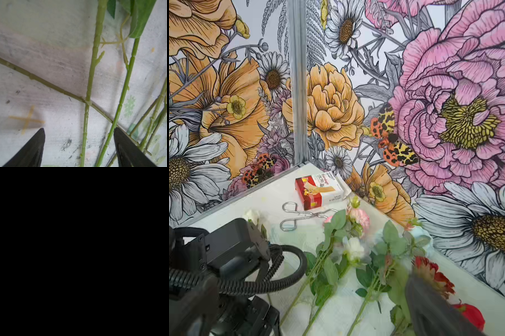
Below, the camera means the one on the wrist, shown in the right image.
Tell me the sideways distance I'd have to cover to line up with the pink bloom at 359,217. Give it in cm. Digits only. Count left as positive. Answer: -12.2
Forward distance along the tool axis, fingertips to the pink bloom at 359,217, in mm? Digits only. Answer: 323
